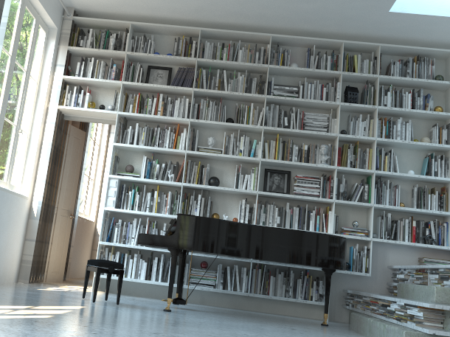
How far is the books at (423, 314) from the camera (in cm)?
460.2
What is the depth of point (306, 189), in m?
7.402
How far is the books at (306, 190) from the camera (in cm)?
740.8
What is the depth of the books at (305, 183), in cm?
742.1
